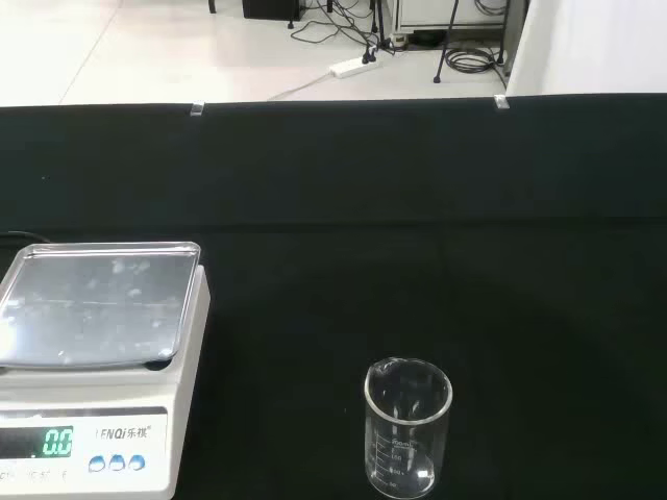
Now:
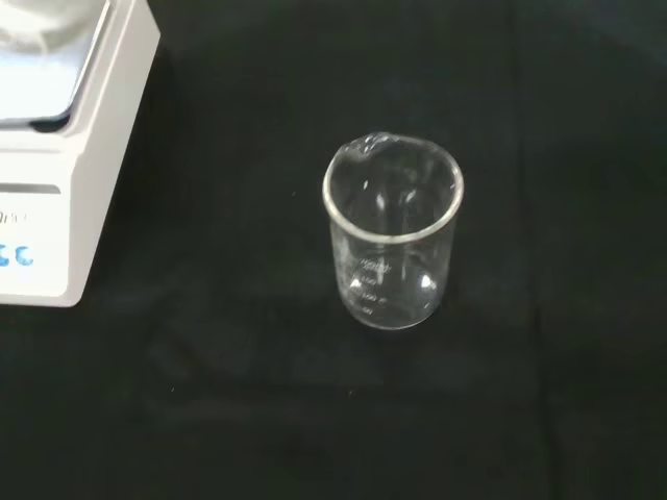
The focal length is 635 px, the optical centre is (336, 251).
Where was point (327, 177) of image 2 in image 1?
[367, 382]
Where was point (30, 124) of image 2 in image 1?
[145, 364]
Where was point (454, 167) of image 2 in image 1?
[445, 376]
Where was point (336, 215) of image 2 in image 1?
[374, 407]
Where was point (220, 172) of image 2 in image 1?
[266, 394]
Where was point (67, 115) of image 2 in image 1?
[172, 356]
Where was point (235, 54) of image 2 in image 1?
[265, 310]
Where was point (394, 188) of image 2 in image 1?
[403, 393]
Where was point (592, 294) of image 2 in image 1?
[542, 464]
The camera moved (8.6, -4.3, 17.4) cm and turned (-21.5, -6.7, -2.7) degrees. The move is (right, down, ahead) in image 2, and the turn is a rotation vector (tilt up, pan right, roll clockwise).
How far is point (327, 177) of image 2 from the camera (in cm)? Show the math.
In image 1: (367, 382)
Lens distortion: small
Without the rotation = (367, 382) rotated by (21.5, 6.7, 2.7) degrees = (442, 144)
Disparity in x = 442 - 327 = 115 px
Pixels from centre = 442 - 336 = 106 px
Depth = (focal length * move right - pixels from centre * move ahead) / disparity = (635 * 8.6 - 106 * 17.4) / 115 = (5461 - 1844.4) / 115 = 3616.6 / 115 = 31.4 cm
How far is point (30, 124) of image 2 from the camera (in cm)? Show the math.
In image 1: (145, 364)
Lens distortion: small
Without the rotation = (145, 364) rotated by (21.5, 6.7, 2.7) degrees = (224, 116)
Disparity in x = 224 - 30 = 194 px
Pixels from centre = 224 - 336 = -112 px
Depth = (focal length * move right - pixels from centre * move ahead) / disparity = (635 * 8.6 - (-112) * 17.4) / 194 = (5461 - (-1948.8)) / 194 = 7409.8 / 194 = 38.2 cm
